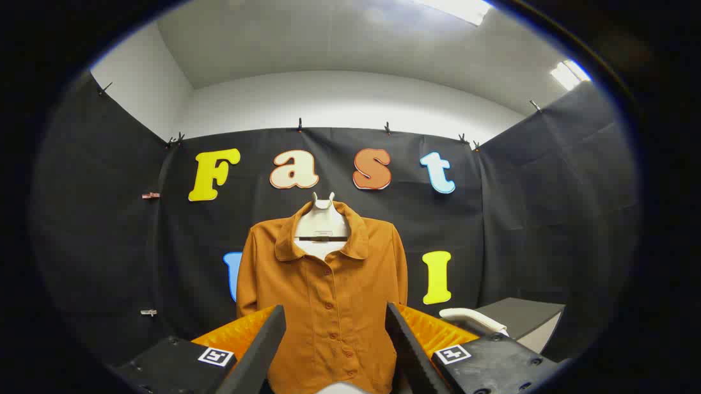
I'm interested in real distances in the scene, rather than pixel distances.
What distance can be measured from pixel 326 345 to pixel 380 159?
98.3cm

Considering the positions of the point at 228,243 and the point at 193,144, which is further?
the point at 193,144

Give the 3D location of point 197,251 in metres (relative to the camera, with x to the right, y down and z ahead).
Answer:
(-0.731, 0.281, 0.776)

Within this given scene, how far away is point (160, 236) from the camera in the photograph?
2.465 feet

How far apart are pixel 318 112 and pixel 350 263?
149.9cm

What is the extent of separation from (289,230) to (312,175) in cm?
55.8

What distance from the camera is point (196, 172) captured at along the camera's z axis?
924 mm

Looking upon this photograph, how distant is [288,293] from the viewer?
421mm

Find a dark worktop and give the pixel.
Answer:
(524, 318)

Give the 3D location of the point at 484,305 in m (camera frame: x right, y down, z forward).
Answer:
(0.796, 0.681, 0.863)

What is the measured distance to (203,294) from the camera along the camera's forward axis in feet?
2.30

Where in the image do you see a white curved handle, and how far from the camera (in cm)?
[472,318], 40.9 cm

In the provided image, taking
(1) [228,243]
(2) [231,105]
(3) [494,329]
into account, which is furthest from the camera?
(2) [231,105]

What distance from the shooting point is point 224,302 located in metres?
0.71

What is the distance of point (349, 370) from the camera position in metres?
0.33

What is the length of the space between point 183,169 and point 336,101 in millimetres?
1358

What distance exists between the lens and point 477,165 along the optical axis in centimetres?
119.9

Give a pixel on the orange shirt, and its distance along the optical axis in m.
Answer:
(326, 299), 0.425 m

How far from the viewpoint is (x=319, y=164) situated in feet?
3.38

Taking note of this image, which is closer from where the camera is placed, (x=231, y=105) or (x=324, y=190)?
(x=324, y=190)
